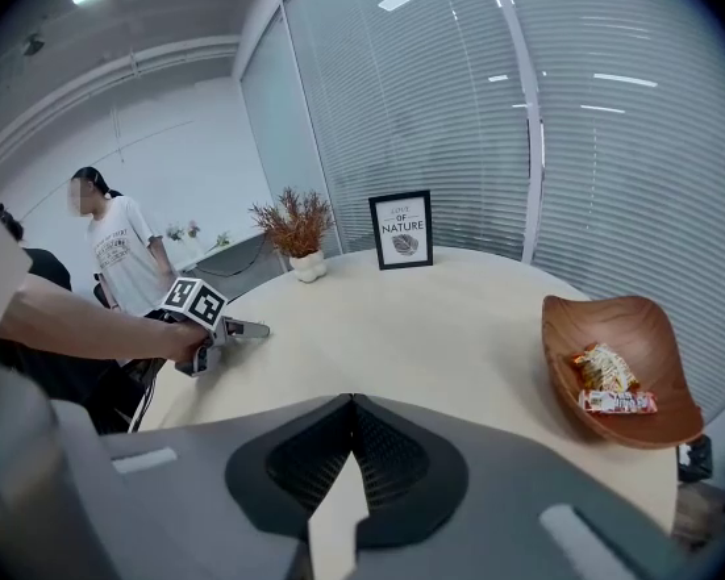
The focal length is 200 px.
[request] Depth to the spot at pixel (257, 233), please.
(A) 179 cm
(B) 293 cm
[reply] (A)
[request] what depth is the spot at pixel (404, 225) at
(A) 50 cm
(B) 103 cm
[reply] (A)
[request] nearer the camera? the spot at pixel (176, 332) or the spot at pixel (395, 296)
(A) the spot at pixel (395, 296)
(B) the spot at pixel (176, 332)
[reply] (B)
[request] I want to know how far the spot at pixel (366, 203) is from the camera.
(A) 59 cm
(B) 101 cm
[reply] (B)
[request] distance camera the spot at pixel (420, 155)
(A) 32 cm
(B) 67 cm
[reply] (B)
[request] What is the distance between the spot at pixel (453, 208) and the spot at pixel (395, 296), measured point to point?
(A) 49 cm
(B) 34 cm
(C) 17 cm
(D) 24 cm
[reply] (A)
